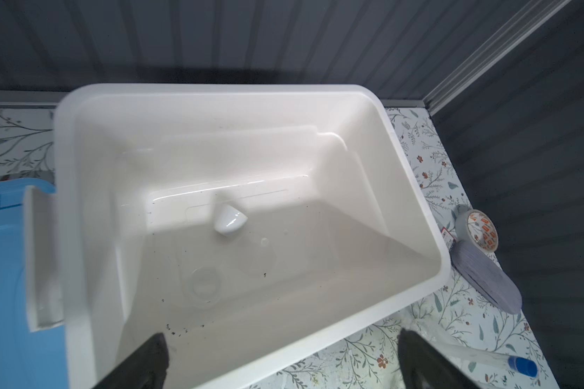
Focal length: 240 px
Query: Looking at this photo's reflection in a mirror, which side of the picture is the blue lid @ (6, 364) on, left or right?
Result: right
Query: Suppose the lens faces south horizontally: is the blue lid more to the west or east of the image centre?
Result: east
